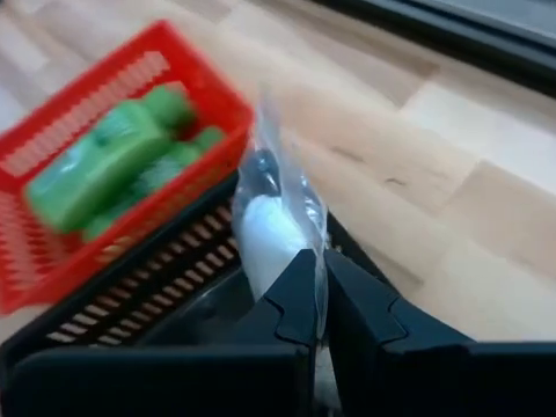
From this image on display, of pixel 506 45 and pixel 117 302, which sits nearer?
pixel 117 302

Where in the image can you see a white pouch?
(275, 226)

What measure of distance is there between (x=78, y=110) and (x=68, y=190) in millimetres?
62

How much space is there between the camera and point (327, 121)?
237 mm

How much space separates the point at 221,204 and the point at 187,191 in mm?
20

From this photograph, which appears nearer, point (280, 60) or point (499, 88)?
point (499, 88)

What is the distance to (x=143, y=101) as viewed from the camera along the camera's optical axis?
21.7cm

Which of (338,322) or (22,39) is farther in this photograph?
(22,39)

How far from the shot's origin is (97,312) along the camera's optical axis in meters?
0.18

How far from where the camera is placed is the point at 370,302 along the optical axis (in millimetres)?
72

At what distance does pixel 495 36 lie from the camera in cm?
21.1

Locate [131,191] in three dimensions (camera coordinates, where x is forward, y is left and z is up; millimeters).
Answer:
(217, 83, 9)

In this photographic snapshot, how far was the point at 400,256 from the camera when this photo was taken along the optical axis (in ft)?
0.63

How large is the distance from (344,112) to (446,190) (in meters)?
0.08

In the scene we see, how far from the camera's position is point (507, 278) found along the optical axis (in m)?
0.17

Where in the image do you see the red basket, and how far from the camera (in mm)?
[96,163], 206 mm

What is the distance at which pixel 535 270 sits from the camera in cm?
17.1

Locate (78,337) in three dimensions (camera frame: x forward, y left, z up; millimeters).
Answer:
(185, 96, -62)

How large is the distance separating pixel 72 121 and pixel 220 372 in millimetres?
251
